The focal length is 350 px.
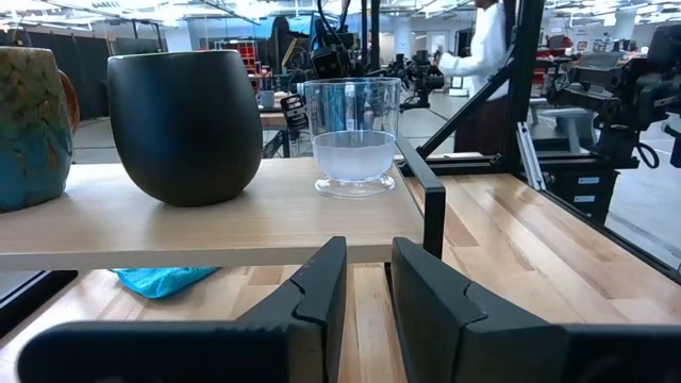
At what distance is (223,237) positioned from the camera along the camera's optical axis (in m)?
0.210

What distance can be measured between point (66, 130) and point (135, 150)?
0.347 feet

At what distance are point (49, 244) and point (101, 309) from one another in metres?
0.214

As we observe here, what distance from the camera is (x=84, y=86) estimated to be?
489.7 centimetres

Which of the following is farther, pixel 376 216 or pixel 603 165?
pixel 603 165

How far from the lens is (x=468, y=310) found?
0.063 metres

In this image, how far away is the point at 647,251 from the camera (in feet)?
1.483

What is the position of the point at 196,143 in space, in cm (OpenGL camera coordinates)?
(-9.7, 3.4, -22.8)

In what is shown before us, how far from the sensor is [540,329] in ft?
0.130

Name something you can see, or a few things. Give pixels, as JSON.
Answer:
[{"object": "glass cup", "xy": [353, 134]}]

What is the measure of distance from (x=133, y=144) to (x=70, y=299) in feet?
0.958

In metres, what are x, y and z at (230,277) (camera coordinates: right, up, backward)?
(-0.140, -0.103, -0.428)

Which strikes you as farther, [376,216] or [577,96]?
[577,96]

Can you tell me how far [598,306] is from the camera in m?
0.357

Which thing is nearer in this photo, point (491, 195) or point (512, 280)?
point (512, 280)

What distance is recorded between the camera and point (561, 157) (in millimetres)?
776

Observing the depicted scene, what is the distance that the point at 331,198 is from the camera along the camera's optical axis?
0.864 feet

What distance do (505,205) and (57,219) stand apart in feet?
1.982
